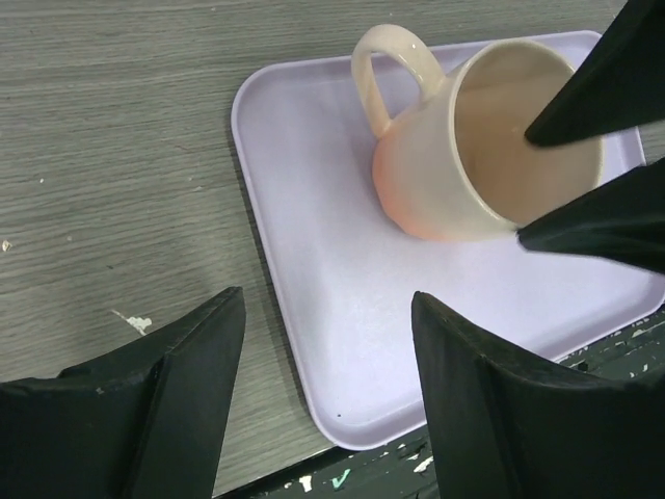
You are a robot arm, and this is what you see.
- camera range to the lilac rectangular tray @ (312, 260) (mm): 234
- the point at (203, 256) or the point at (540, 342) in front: point at (203, 256)
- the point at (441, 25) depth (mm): 273
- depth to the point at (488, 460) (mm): 77
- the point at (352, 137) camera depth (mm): 245
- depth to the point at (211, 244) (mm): 218
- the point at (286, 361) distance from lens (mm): 229
